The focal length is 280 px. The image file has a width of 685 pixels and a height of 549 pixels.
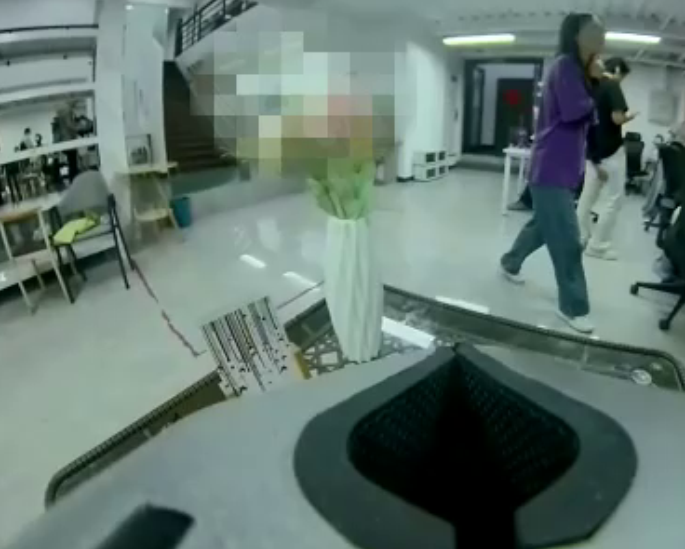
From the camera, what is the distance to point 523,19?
2.474m

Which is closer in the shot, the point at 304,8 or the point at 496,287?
the point at 496,287

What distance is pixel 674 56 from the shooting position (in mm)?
1517

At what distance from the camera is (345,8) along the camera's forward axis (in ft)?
10.153

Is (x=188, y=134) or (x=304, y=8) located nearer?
(x=304, y=8)

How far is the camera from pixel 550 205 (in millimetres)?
1024

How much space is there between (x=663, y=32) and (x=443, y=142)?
4293 mm

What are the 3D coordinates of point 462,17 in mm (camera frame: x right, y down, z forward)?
(1594, -4062, 3004)

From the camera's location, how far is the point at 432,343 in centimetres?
43.7

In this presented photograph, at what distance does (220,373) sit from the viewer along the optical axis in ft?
1.047

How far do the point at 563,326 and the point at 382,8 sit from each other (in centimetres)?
468.6

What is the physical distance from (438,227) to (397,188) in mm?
1729

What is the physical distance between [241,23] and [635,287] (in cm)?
622.2

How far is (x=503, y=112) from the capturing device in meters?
4.268

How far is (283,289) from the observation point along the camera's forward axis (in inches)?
74.90

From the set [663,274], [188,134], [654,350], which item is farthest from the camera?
[188,134]

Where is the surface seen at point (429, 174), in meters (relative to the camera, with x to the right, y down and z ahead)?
(1.458, -1.756, 4.565)

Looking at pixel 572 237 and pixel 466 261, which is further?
pixel 466 261

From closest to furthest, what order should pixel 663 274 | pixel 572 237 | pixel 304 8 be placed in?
pixel 572 237 → pixel 663 274 → pixel 304 8

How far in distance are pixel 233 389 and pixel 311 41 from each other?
16.575ft

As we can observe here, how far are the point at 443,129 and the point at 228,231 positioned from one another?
13.873 ft

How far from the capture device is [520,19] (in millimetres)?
2507

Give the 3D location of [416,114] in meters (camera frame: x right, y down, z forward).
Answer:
(1.079, -2.622, 4.035)
